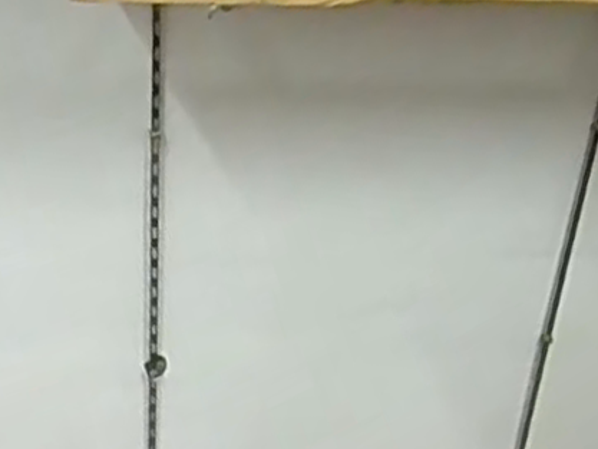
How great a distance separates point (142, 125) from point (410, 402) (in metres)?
0.552

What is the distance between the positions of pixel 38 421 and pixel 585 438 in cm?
72.3

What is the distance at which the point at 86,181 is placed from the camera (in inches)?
41.79

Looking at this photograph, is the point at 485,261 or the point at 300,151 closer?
the point at 300,151

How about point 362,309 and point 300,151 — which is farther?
point 362,309

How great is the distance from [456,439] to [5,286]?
25.07 inches

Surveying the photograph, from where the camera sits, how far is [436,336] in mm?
1312

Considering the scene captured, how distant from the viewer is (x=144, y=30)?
98.8 cm

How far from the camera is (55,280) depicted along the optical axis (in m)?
1.113

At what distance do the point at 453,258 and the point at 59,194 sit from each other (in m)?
0.484

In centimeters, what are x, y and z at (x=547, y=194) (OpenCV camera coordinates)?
(29.3, -3.6, 120.1)

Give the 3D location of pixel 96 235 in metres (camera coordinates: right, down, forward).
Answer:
(-0.214, 0.012, 1.094)

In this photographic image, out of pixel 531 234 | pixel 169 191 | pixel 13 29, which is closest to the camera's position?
pixel 13 29

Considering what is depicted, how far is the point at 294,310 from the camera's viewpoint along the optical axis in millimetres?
1268

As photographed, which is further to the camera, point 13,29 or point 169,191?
point 169,191

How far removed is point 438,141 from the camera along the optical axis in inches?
45.41

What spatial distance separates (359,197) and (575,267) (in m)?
0.294

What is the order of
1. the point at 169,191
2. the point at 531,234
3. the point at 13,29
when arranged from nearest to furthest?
the point at 13,29
the point at 169,191
the point at 531,234

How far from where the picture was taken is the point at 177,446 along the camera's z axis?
1.313 meters

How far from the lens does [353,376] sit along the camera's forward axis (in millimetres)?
1331

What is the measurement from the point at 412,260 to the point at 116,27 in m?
0.480

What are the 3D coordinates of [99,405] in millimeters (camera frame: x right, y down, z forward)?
(-230, 209, 1197)

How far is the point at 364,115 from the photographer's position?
111.9cm
